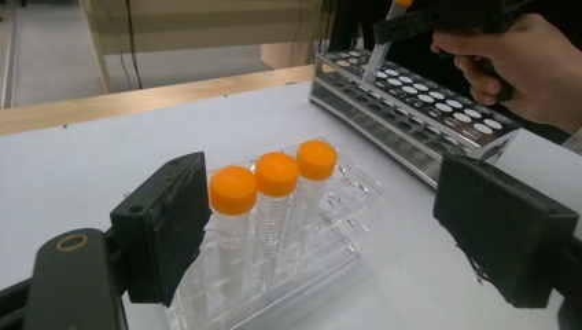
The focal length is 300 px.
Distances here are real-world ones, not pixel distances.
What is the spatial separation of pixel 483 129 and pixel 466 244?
0.865 ft

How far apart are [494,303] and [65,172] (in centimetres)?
39.3

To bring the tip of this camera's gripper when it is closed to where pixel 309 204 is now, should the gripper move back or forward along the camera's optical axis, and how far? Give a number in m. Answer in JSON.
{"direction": "forward", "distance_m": 0.058}

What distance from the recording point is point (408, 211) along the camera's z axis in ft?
0.989

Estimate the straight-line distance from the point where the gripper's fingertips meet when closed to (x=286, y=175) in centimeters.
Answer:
2.9

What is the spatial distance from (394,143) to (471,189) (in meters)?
0.282

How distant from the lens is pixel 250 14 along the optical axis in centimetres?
153.3

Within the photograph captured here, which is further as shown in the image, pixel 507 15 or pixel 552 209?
pixel 507 15

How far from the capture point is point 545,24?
0.250m

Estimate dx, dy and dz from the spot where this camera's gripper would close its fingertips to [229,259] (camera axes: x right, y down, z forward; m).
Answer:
(-0.041, 0.046, 0.041)

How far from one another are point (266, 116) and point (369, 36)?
1301 mm

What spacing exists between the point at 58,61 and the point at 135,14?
3.713ft

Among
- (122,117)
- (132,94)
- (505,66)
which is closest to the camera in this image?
(505,66)

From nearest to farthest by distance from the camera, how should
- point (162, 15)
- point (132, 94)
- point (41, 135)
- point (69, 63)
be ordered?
1. point (41, 135)
2. point (132, 94)
3. point (162, 15)
4. point (69, 63)

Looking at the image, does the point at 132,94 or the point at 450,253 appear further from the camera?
the point at 132,94

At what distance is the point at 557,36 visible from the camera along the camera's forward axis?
0.244m

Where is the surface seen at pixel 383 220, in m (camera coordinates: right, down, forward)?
(0.090, 0.054, 0.288)

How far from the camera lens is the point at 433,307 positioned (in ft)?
0.736

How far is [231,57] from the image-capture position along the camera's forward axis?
236.3 cm

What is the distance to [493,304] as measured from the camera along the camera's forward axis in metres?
0.232

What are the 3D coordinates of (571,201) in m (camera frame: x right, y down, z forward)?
(0.331, 0.043, 0.348)

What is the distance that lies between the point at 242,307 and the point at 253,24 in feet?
5.311

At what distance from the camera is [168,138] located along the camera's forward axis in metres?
0.344

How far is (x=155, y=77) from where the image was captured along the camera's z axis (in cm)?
192.1

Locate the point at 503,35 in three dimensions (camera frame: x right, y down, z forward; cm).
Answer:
(18.2, -11.1, 25.3)

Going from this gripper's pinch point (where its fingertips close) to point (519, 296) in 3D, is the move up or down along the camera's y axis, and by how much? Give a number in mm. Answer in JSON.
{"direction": "down", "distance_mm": 28}

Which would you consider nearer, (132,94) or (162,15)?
(132,94)
